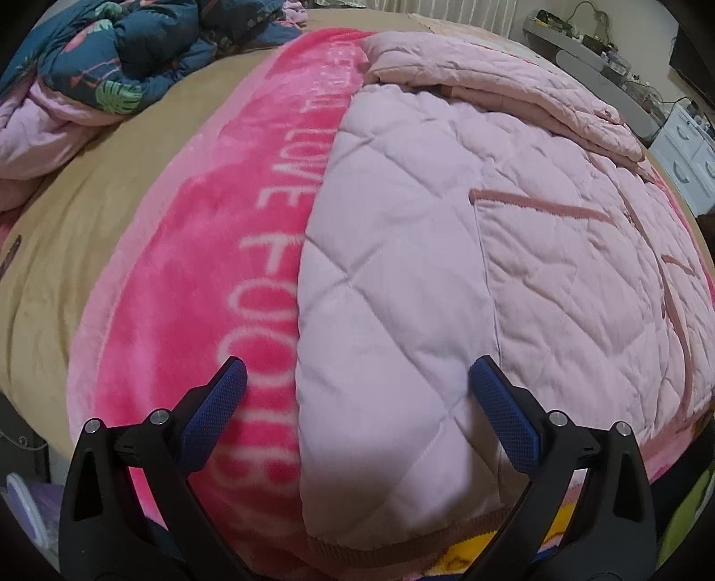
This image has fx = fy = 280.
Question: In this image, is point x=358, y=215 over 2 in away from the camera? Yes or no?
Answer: yes

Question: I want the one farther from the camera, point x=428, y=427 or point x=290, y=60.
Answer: point x=290, y=60

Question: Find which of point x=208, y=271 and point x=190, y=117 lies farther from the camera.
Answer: point x=190, y=117

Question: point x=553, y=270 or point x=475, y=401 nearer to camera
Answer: point x=475, y=401

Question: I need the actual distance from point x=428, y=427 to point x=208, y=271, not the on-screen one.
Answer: approx. 5.7 in

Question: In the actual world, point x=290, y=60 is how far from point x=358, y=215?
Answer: approx. 17.4 in

